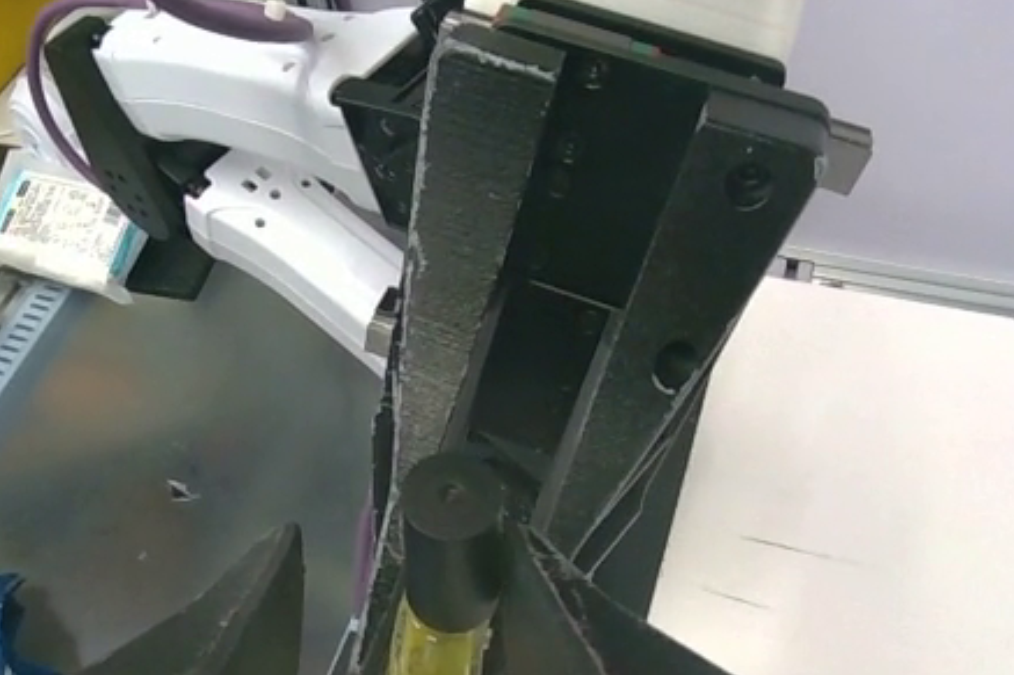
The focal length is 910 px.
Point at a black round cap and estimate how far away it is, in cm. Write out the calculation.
Pixel: (448, 492)
Edge pixels: (404, 542), (502, 542)
Size in the image = 502 - 404 = 98 px
Actual size ≈ 1.4 cm
Depth = focal length · actual size / size in the image = 910 · 1.4 / 98 = 13.0 cm
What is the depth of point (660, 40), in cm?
16.0
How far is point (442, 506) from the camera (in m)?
0.13
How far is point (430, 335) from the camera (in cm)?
16.7
